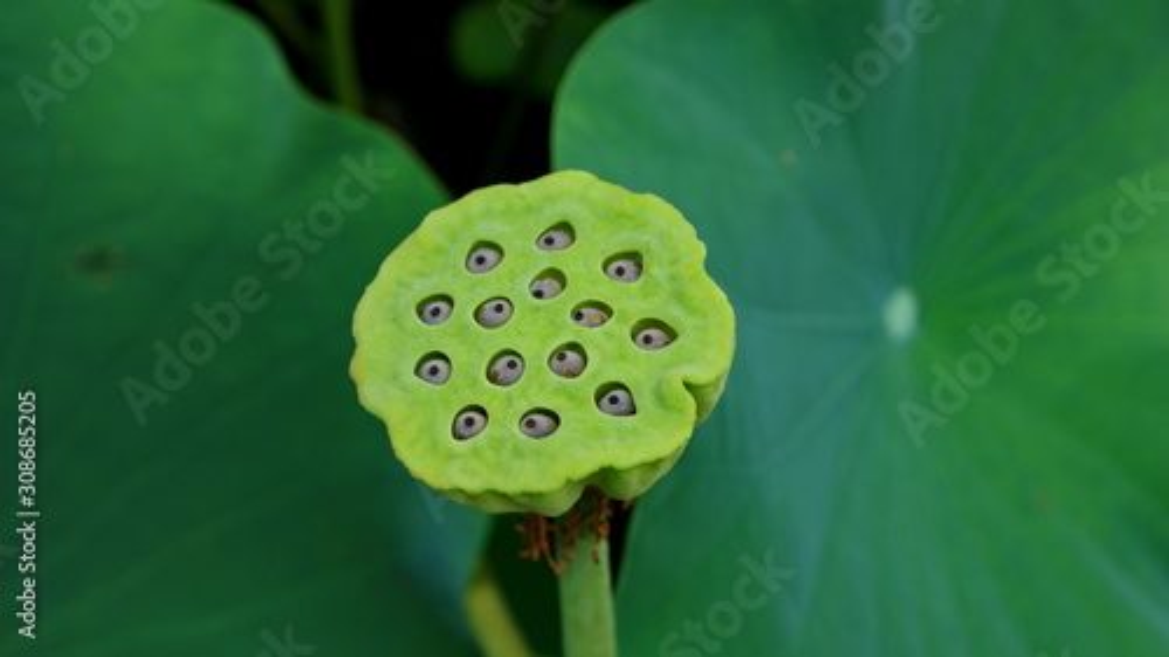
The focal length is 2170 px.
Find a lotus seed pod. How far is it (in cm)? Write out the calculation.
Pixel: (543, 344)
Opposite edges: (361, 391), (725, 298)
Size in the image = √((725 - 361)² + (391 - 298)²) = 376 px
Real size ≈ 9.4 cm
Depth = focal length × real size / size in the image = 2170 × 9.4 / 376 = 54.2 cm
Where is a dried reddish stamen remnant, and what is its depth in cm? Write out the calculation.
Pixel: (566, 529)
Opposite edges: (520, 555), (632, 501)
Size in the image = √((632 - 520)² + (555 - 501)²) = 124 px
Real size ≈ 3.2 cm
Depth = focal length × real size / size in the image = 2170 × 3.2 / 124 = 56.0 cm
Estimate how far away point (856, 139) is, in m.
0.686
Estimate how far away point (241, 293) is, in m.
0.674
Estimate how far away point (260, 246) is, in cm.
68.0
